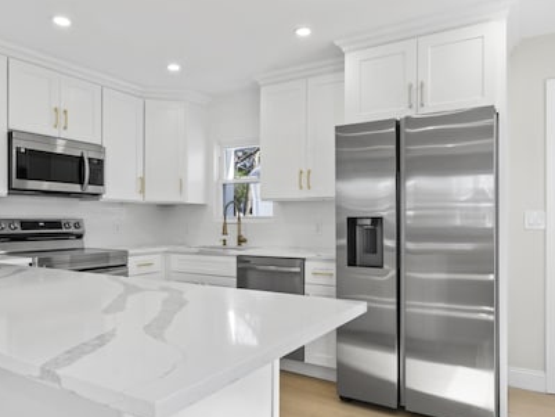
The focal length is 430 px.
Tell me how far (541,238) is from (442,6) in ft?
5.59

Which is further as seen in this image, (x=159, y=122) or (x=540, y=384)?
(x=159, y=122)

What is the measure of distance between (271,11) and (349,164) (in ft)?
3.42

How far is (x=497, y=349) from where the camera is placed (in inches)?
96.2

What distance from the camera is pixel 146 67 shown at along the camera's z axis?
3618mm

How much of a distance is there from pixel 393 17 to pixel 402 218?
4.05 ft

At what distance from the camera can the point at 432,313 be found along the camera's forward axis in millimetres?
2522

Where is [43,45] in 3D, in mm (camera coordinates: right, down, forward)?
(-1674, -1165, 3140)

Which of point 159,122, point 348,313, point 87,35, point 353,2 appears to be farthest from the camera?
point 159,122

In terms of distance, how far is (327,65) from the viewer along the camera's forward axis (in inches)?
135

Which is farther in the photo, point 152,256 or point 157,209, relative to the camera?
point 157,209

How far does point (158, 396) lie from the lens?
590 millimetres

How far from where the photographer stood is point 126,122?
4.02 meters

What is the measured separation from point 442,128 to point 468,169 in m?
0.29

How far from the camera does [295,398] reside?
2.87m

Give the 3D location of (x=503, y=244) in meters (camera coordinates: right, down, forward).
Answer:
(1.33, 0.21, 2.54)

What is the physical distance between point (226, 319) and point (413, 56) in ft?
7.74

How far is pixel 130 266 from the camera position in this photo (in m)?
3.70

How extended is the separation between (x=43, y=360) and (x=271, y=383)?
2.23 ft

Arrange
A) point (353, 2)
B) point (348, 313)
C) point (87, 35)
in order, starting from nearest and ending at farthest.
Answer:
1. point (348, 313)
2. point (353, 2)
3. point (87, 35)

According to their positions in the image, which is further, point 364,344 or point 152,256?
point 152,256

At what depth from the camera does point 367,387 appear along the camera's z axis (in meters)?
2.73

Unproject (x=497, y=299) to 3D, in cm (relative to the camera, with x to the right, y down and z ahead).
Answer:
(125, 52, 245)
